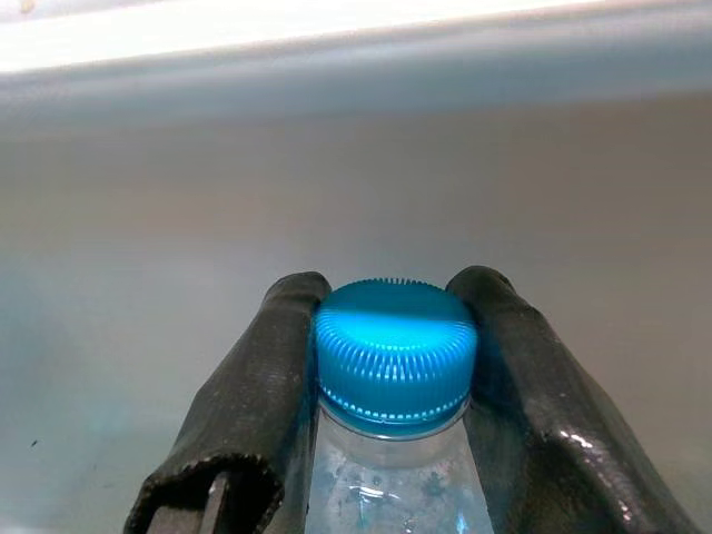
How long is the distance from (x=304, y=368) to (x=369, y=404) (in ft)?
0.042

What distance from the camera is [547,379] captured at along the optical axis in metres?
0.061

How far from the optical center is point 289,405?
5.9cm

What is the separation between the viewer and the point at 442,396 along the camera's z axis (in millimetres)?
71

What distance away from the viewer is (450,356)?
7.0cm

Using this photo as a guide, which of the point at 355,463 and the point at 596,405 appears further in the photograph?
the point at 355,463

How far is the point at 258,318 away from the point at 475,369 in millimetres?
38

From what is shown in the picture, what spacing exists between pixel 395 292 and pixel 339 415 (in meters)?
0.025

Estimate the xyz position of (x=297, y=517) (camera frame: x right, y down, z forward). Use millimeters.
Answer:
(-8, 35, 61)

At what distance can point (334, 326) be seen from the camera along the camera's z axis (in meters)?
0.075

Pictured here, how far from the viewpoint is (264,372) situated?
0.203ft

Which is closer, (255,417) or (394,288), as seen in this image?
(255,417)

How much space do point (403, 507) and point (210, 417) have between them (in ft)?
0.175

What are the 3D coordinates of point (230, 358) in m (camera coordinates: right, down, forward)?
(-0.018, 0.014, 0.066)

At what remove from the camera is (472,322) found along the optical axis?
0.078 m

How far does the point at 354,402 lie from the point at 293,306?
0.019 m

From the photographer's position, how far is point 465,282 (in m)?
0.089

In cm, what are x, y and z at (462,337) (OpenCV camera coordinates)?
(1.7, 1.2, 7.3)

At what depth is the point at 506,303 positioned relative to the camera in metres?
0.077

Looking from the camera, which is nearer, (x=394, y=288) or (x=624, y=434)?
(x=624, y=434)
